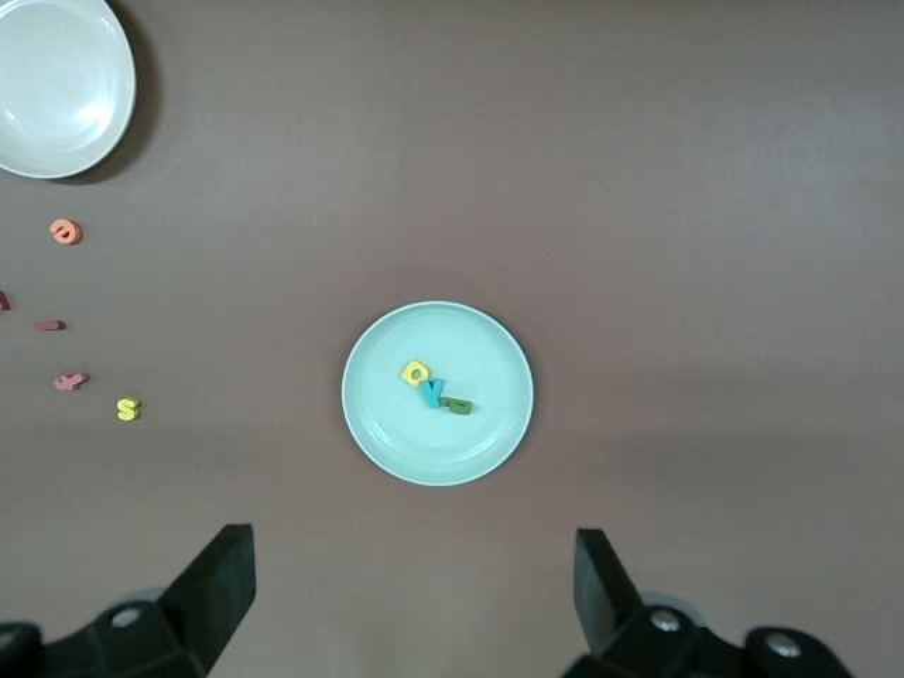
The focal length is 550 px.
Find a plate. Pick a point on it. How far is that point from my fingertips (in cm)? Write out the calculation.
Where the fingertips would meet: pixel (419, 540), depth ≈ 16.4 cm
Plate: pixel (428, 445), depth ≈ 60.1 cm
Forward = object depth - fingertip depth = 60.1 - 16.4 = 43.7 cm
Right of the fingertips ≈ -1.9 cm
Down from the fingertips ≈ 5.5 cm
Total distance = √(forward² + right² + down²) = √(43.7² + (-1.9)² + 5.5²) = 44.1 cm
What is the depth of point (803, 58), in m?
0.522
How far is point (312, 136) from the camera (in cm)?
55.2
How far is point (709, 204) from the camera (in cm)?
54.9
